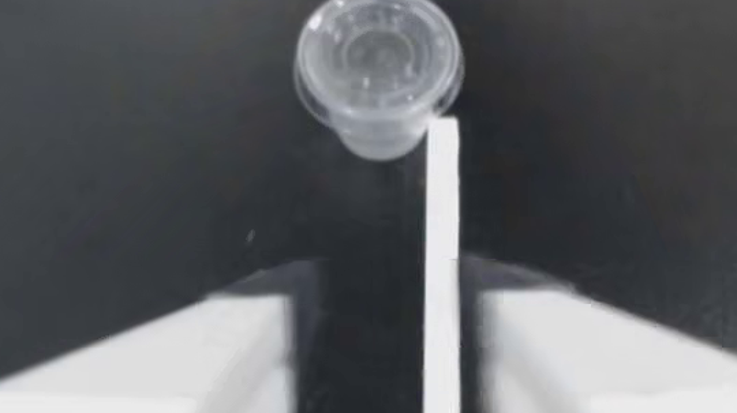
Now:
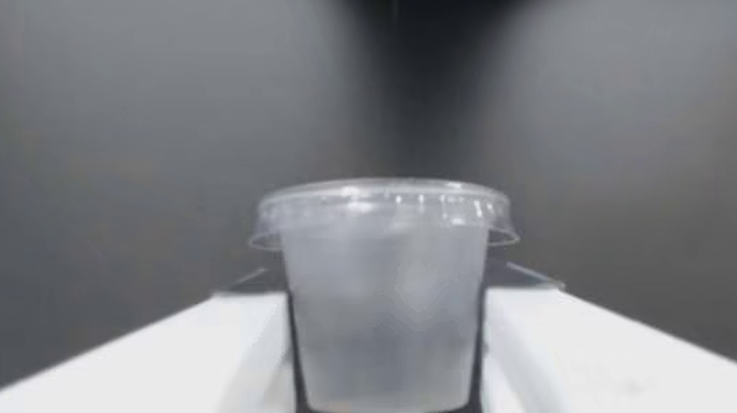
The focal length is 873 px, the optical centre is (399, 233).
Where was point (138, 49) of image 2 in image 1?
out of view
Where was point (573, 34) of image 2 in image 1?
out of view
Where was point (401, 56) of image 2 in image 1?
out of view
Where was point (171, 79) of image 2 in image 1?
out of view
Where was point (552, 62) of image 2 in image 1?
out of view
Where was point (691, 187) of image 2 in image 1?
out of view
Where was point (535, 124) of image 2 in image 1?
out of view
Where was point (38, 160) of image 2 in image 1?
out of view
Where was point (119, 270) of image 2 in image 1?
out of view
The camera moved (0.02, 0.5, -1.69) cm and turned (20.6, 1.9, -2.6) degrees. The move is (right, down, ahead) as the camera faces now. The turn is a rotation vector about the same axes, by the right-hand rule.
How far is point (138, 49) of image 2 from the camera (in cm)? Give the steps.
Match in image 1: out of view, so can't triangulate
Estimated depth ≈ 38.7 cm
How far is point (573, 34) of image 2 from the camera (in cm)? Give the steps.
Match in image 1: out of view, so can't triangulate
Estimated depth ≈ 40.5 cm
